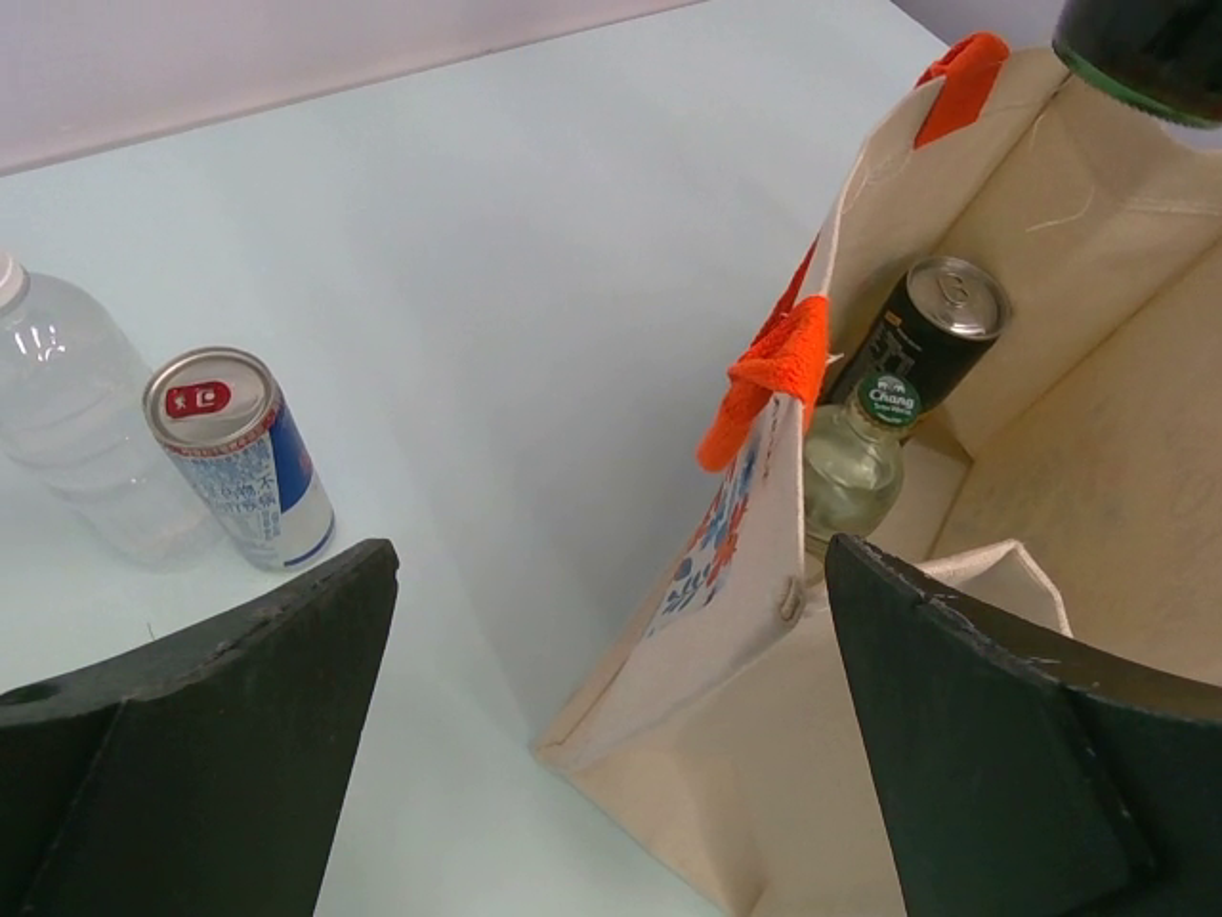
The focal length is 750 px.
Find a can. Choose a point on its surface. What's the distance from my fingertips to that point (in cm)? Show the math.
Where the fingertips would meet: at (608, 553), depth ~ 14.9 cm
Can: at (218, 411), depth ~ 30.6 cm
Ahead = object depth - fingertip depth = 30.6 - 14.9 = 15.7 cm
Right of the fingertips ~ -16.3 cm
Down from the fingertips ~ -4.0 cm
Total distance = sqrt(ahead**2 + right**2 + down**2) = sqrt(15.7**2 + (-16.3)**2 + (-4.0)**2) = 23.0 cm
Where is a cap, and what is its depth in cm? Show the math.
Pixel: (888, 400)
Opposite edges: (862, 382), (914, 417)
Apparent size = sqrt((914 - 862)**2 + (417 - 382)**2) = 63 px
Real size ~ 2.5 cm
Depth = focal length * real size / apparent size = 750 * 2.5 / 63 = 29.8 cm
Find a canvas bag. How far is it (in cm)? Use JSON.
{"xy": [711, 734], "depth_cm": 37.0}
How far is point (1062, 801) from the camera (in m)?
0.071
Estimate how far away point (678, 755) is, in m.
0.376
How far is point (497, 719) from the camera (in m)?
0.385
